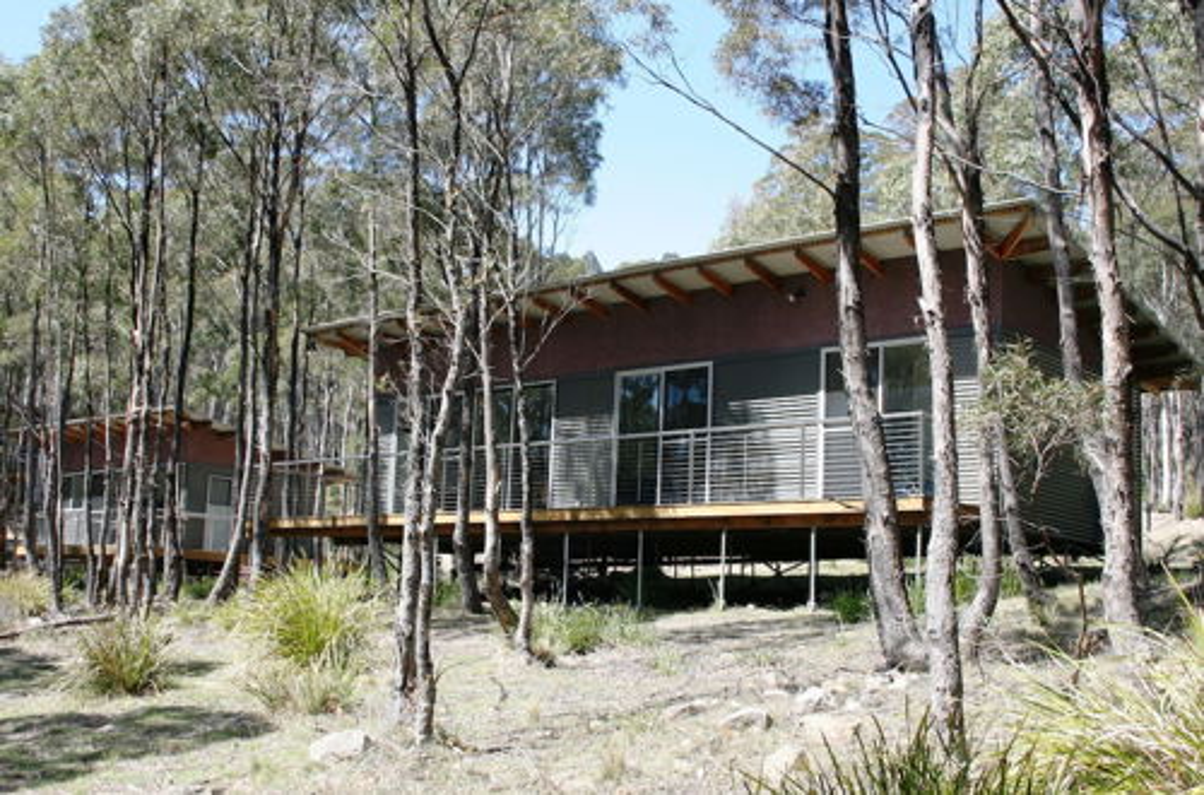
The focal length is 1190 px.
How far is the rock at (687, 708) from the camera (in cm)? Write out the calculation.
Opposite edges: (662, 715), (717, 702)
True span ≈ 38.5 cm
Span in pixels = √((717 - 662)² + (715 - 702)²) = 57 px
Depth = focal length · true span / span in pixels = 1190 · 38.5 / 57 = 803.8 cm
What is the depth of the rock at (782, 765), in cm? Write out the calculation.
Opposite edges: (762, 776), (805, 751)
True span ≈ 25.7 cm
Span in pixels = √((805 - 762)² + (776 - 751)²) = 50 px
Depth = focal length · true span / span in pixels = 1190 · 25.7 / 50 = 611.7 cm
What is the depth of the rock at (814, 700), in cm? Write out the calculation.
Opposite edges: (795, 703), (833, 694)
True span ≈ 26.0 cm
Span in pixels = √((833 - 795)² + (703 - 694)²) = 39 px
Depth = focal length · true span / span in pixels = 1190 · 26.0 / 39 = 793.3 cm
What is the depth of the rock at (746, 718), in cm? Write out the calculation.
Opposite edges: (720, 721), (773, 721)
True span ≈ 33.1 cm
Span in pixels = 773 - 720 = 53 px
Depth = focal length · true span / span in pixels = 1190 · 33.1 / 53 = 743.2 cm
